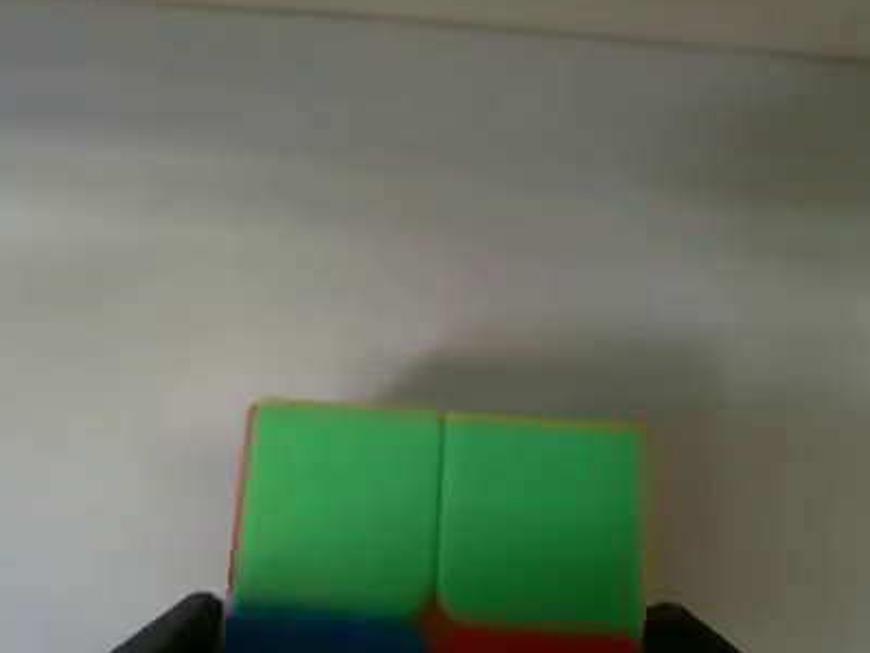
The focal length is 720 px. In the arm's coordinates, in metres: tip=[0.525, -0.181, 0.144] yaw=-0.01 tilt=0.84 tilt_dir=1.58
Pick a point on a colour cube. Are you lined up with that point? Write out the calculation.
Colour cube: pixel (437, 540)
Going straight down, the gripper lands at: (434, 610)
Gap right in the picture ~ 0.000 m
Gap up in the picture ~ 0.008 m
Picture right, in the arm's axes = (cos(yaw), sin(yaw)) = (cos(-0.01), sin(-0.01)) = (1.000, -0.010)
Picture up, in the arm's axes = (-sin(yaw), cos(yaw)) = (0.010, 1.000)
Move = gap right * picture right + gap up * picture up = 0.000 * (1.000, -0.010) + 0.008 * (0.010, 1.000) = (0.000, 0.008) m
Target = tip + move = (0.525, -0.181) + (0.000, 0.008) = (0.525, -0.173) m
Distance to move = sqrt(0.000**2 + 0.008**2) = 0.008 m
Lined up (within 0.02 m)? 0.008 < 0.02, so yes
